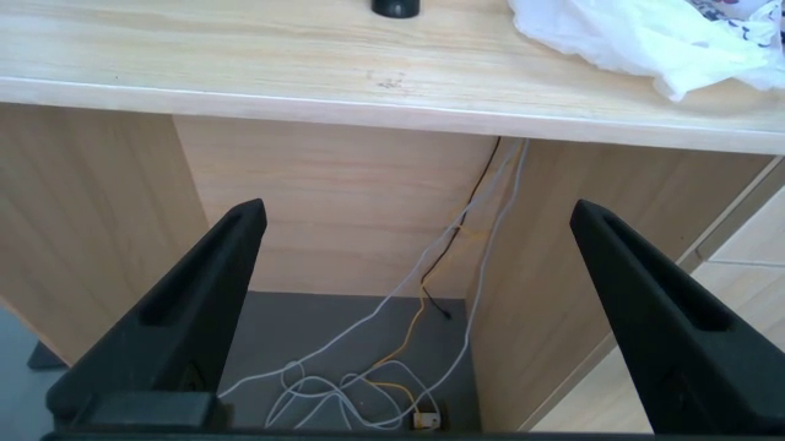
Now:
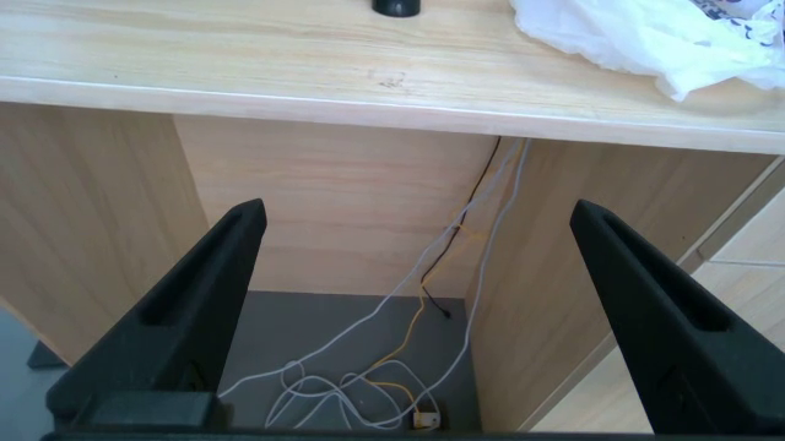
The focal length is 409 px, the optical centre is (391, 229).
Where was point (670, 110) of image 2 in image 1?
[667, 111]
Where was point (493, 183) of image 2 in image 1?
[493, 183]
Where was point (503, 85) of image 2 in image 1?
[501, 85]
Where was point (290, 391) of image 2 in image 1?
[290, 391]
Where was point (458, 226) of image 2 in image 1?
[458, 226]
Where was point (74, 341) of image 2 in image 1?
[73, 341]
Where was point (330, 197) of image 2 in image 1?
[330, 198]
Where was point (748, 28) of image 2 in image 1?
[746, 29]
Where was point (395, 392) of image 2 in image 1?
[395, 393]
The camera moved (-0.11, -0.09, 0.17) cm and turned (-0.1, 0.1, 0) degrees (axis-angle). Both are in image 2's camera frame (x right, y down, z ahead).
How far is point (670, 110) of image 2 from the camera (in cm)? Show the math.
Match in image 1: (667, 111)
Lens distortion: small
Without the rotation = (667, 111) rotated by (0.1, -0.1, 0) degrees = (666, 110)
Parallax in x = 666 - 670 = -4 px, too small to triangulate
Depth ~ 29.8 cm
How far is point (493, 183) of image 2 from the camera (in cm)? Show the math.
Match in image 1: (493, 183)
Lens distortion: small
Without the rotation = (493, 183) rotated by (0.1, -0.1, 0) degrees = (492, 182)
Parallax in x = 492 - 493 = -1 px, too small to triangulate
Depth ~ 93.2 cm
